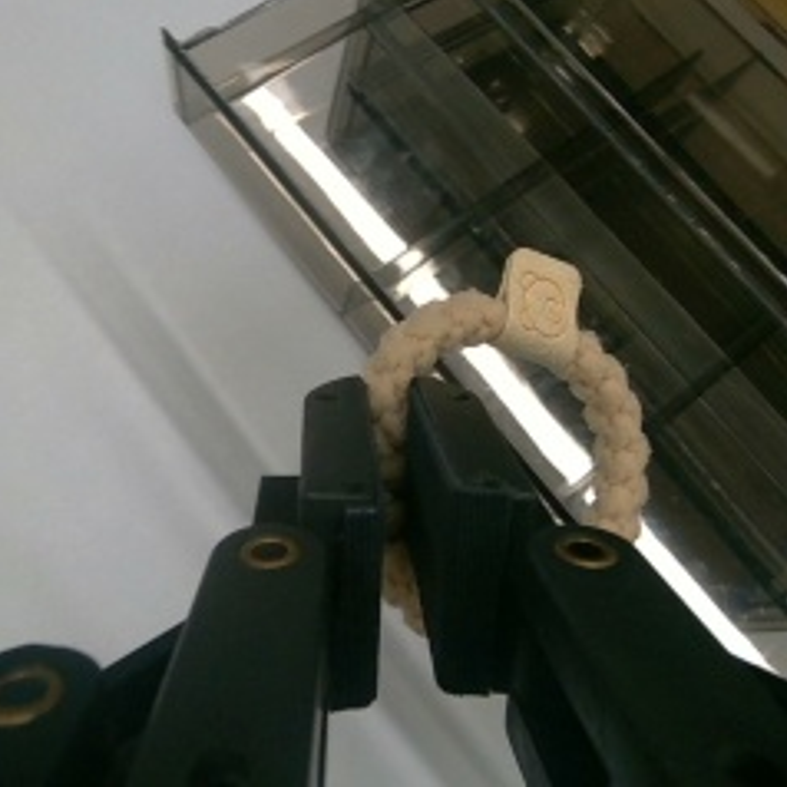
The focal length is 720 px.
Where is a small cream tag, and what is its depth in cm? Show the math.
Location: (540, 292)
Edge pixels: (505, 303), (578, 312)
Size in the image = sqrt((578 - 505)^2 + (312 - 303)^2) = 74 px
Actual size: about 1.0 cm
Depth = focal length * actual size / size in the image = 720 * 1.0 / 74 = 9.7 cm
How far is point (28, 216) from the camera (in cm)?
26.1
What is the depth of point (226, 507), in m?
0.24
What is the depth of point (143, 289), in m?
0.26
